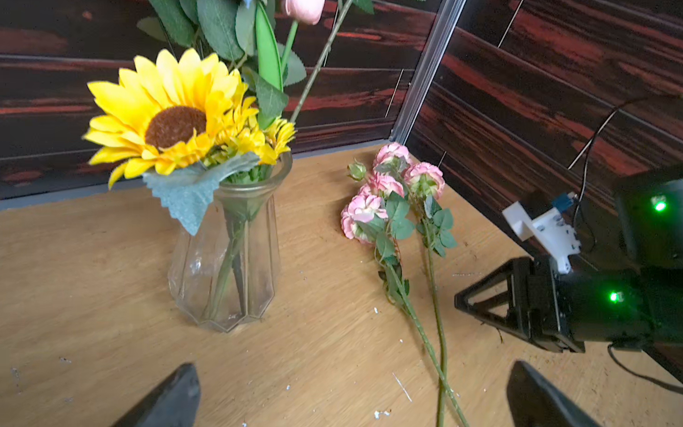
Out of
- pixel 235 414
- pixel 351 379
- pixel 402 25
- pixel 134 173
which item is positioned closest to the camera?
pixel 134 173

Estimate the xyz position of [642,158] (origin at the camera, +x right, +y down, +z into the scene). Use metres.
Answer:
(0.460, -0.080, 0.463)

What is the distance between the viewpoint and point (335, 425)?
0.300 meters

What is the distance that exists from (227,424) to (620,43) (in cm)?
68.5

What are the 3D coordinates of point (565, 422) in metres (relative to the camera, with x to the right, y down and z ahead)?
(0.050, 0.044, 0.071)

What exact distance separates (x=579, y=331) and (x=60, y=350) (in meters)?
0.448

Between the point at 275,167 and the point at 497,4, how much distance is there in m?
0.574

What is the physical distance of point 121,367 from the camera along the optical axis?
28.7 centimetres

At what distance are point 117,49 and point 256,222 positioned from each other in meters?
0.272

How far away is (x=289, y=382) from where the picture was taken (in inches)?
12.42

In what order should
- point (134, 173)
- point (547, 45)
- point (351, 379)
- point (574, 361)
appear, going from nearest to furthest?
point (134, 173) → point (351, 379) → point (574, 361) → point (547, 45)

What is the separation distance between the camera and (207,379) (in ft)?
0.977

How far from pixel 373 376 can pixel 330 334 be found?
6.1cm

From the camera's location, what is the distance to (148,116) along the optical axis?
6.50 inches

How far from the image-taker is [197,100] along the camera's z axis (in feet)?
0.577

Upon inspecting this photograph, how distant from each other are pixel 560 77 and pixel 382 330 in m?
0.498

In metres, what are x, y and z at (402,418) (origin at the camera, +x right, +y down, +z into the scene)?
(0.062, 0.192, 0.319)

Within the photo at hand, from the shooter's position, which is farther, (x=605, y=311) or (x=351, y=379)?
(x=351, y=379)

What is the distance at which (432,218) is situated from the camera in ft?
1.741

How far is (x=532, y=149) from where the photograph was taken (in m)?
0.578

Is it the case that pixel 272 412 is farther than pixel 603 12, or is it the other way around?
pixel 603 12

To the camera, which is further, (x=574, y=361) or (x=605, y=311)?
(x=574, y=361)

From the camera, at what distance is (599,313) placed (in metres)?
0.248
